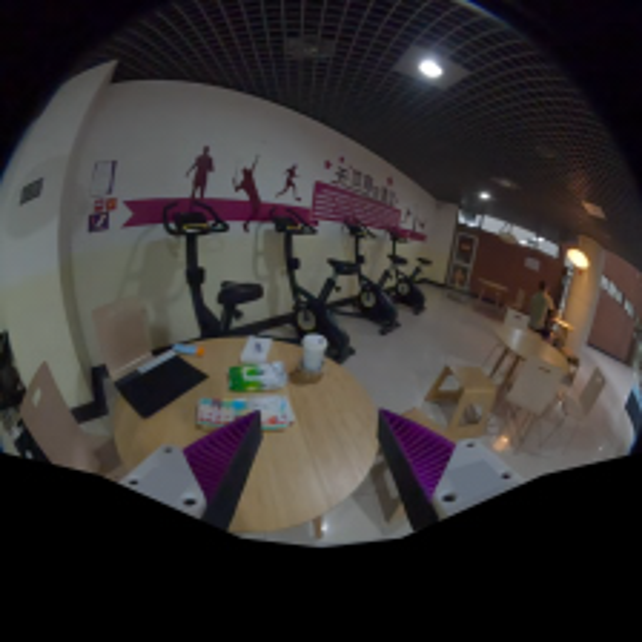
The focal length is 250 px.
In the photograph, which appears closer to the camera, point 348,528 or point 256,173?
point 348,528

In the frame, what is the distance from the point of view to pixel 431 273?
732.7 centimetres

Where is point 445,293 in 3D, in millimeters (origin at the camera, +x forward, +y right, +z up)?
(6365, 3460, 731)

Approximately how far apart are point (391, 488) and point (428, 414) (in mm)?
884

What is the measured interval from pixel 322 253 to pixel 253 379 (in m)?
2.889

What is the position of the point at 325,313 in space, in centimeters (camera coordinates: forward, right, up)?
(247.9, 3.9, 6.1)

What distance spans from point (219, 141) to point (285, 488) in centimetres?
253.8

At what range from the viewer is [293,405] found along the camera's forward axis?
2.631ft

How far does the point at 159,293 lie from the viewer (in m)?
1.964

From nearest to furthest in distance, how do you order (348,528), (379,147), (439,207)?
(348,528) → (379,147) → (439,207)

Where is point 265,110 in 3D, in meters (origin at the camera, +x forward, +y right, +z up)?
(1.855, -0.586, 2.186)

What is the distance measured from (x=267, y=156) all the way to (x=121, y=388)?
2.503 m

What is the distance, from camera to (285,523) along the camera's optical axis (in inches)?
16.15

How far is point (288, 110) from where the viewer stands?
2.032 m

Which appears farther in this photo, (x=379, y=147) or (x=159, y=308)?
(x=379, y=147)

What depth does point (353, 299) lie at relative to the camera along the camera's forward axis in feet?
14.431

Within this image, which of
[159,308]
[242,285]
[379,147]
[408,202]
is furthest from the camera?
[408,202]

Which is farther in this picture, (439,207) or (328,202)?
(439,207)

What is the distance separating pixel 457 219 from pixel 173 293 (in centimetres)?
749.9

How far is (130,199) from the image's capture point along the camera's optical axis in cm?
137.2

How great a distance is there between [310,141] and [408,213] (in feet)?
11.327

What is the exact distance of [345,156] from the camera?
9.876ft

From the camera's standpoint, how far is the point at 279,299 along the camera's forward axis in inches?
124.87
